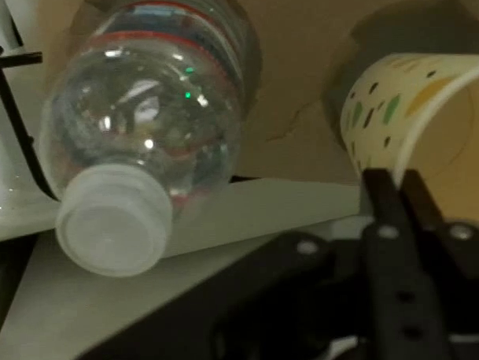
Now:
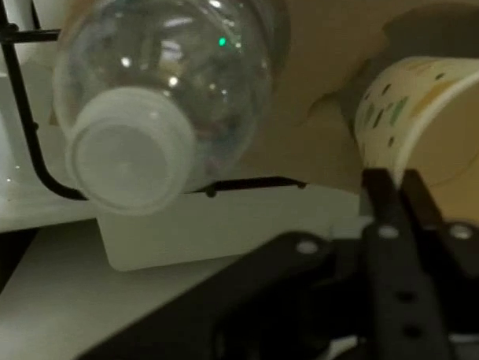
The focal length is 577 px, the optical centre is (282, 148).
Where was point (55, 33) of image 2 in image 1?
[38, 56]
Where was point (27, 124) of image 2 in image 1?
[23, 139]
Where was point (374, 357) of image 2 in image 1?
on the gripper
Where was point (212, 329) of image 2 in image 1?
on the gripper
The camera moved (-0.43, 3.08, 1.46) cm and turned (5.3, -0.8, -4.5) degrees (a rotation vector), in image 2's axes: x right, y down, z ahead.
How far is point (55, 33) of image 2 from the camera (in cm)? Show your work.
In image 1: (38, 56)
Lens distortion: small
Without the rotation = (38, 56) rotated by (-5.3, 0.8, 4.5) degrees = (56, 92)
Parallax in y = 92 − 33 = 59 px
Pixels from centre = 92 − 148 = -56 px
Depth = (focal length × move down − pixels from centre × move ahead) ÷ parallax = (577 × 3.08 − (-56) × 1.46) ÷ 59 = (1777.16 − (-81.76)) ÷ 59 = 1858.92 ÷ 59 = 31.5 cm
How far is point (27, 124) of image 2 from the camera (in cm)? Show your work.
In image 1: (23, 139)
Lens distortion: small
Without the rotation = (23, 139) rotated by (-5.3, 0.8, 4.5) degrees = (32, 172)
Parallax in y = 172 − 124 = 48 px
Pixels from centre = 172 − 148 = 24 px
Depth = (focal length × move down − pixels from centre × move ahead) ÷ parallax = (577 × 3.08 − 24 × 1.46) ÷ 48 = (1777.16 − 35.04) ÷ 48 = 1742.12 ÷ 48 = 36.3 cm
